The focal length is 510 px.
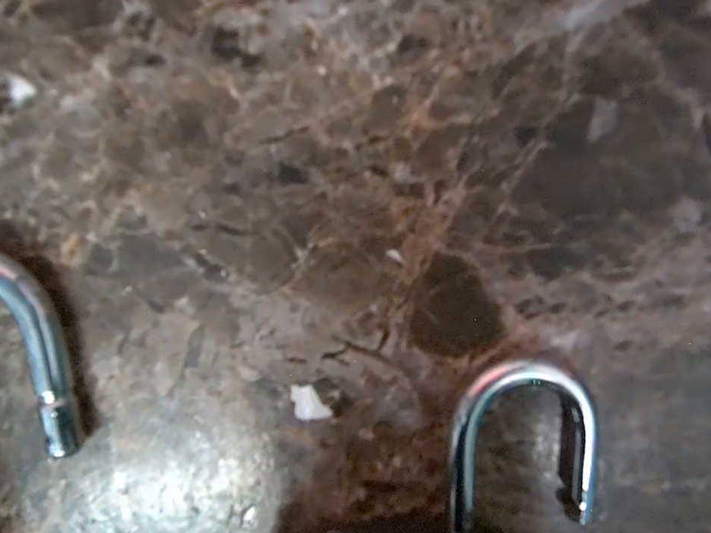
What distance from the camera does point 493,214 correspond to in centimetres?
8.4

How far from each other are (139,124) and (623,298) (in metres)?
0.085

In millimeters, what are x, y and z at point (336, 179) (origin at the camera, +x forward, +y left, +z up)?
(85, 3, 13)

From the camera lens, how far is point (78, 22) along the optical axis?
0.085 m

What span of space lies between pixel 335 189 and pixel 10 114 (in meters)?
0.055

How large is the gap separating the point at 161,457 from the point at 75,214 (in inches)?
1.70

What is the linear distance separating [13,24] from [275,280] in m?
0.056

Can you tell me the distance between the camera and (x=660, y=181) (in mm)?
81

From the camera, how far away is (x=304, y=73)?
0.083 meters

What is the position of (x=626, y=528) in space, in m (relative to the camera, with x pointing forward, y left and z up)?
(0.089, -0.050, -0.045)

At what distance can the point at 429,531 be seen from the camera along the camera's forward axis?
0.294 ft

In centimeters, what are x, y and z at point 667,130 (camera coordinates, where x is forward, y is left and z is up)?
(8.0, -5.0, 2.0)

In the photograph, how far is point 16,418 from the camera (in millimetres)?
96

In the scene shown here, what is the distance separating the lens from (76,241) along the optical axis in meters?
0.090

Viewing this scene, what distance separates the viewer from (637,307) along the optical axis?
3.29 inches

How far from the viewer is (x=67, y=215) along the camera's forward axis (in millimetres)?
90

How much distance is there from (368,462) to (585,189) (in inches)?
2.29

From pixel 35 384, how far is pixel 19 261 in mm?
20
